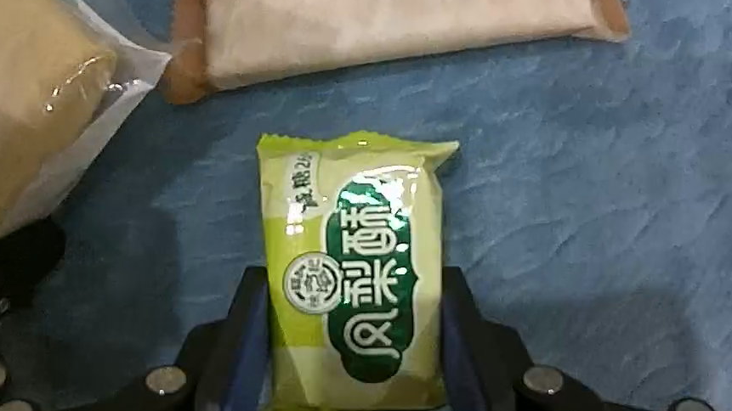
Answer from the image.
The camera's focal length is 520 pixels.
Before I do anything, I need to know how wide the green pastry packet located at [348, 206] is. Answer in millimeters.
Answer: 36mm
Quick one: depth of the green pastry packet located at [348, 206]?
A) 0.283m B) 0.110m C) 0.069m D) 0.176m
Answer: B
